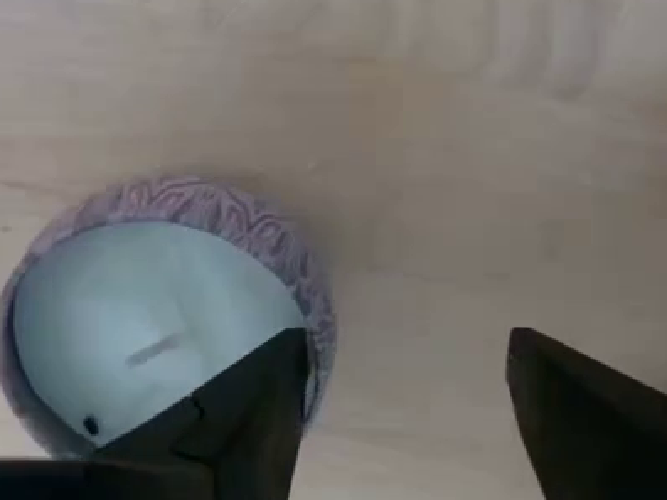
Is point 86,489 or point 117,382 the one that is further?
point 117,382

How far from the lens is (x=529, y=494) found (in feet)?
0.513

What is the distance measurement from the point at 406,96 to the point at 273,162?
33mm

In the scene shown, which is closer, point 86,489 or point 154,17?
point 86,489

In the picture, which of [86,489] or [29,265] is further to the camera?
[29,265]

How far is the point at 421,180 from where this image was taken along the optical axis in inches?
4.98

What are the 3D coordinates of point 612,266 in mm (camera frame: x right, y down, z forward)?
(70, 4, 134)

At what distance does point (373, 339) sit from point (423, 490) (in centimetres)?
5.2

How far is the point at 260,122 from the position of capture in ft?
0.399

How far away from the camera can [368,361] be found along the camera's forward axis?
141 mm

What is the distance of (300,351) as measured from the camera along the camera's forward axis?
0.324 ft

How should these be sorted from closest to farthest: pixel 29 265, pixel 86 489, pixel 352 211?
1. pixel 86 489
2. pixel 29 265
3. pixel 352 211

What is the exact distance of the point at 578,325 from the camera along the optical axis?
139 mm

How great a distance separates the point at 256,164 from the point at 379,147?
28 millimetres

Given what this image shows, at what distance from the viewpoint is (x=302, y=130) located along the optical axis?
122 millimetres

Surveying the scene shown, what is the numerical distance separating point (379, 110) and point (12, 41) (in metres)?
0.079

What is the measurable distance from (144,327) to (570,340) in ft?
0.344

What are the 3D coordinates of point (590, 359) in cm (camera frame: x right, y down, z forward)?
(4.2, 1.8, 8.7)

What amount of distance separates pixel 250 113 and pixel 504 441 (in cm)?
11.1

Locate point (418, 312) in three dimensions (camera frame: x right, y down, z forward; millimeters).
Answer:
(22, 16, 137)

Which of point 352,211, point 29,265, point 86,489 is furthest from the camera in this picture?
point 352,211

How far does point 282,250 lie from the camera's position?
4.15 inches

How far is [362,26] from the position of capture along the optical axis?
0.380 feet
